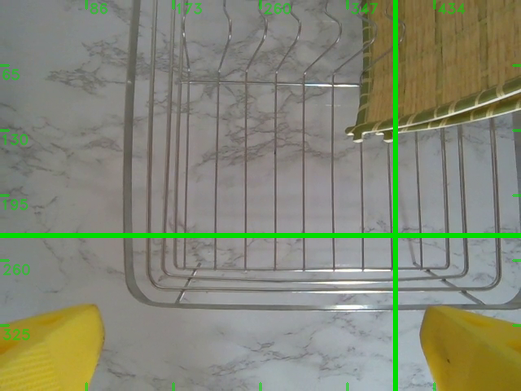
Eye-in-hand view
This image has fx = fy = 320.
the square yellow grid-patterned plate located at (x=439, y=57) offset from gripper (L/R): 147 millimeters to the right
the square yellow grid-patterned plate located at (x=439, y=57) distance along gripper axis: 221 millimeters
